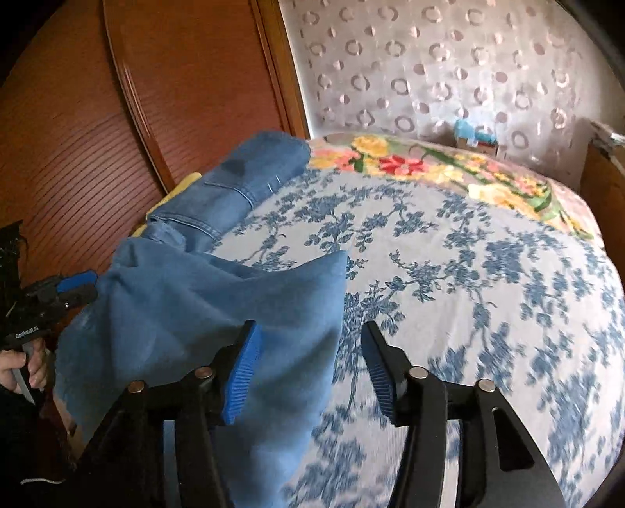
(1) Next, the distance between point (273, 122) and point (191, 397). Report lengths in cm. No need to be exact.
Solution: 129 cm
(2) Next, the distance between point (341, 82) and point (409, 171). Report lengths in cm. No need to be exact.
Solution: 134 cm
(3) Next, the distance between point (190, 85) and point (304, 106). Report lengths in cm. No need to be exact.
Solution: 166 cm
